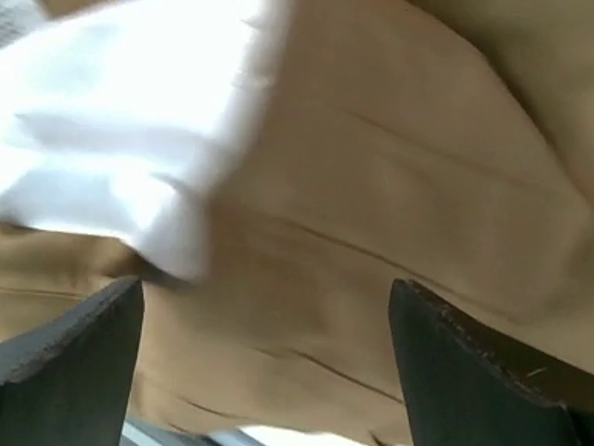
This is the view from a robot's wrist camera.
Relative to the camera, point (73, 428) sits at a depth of eleven centimetres.
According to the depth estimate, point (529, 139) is twenty-two centimetres from the camera.
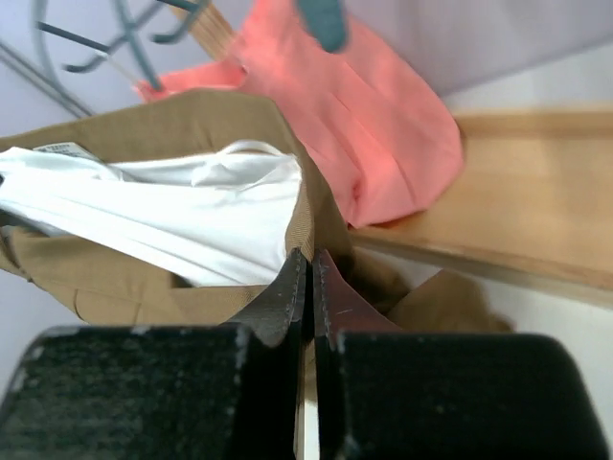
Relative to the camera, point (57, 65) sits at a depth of seventy-two centimetres.
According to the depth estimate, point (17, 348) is seventy-three centimetres from the camera.
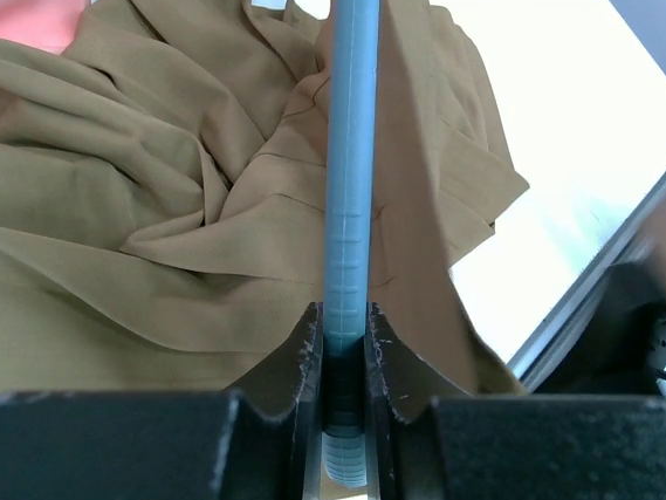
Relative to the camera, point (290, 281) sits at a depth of twenty-eight centimetres.
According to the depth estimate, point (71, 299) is twenty-three centimetres from the camera.
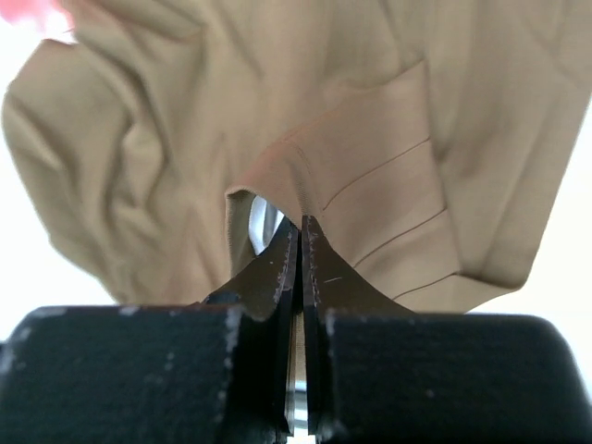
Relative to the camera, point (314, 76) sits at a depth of thirty centimetres.
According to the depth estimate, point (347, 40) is twenty-nine centimetres from the camera.
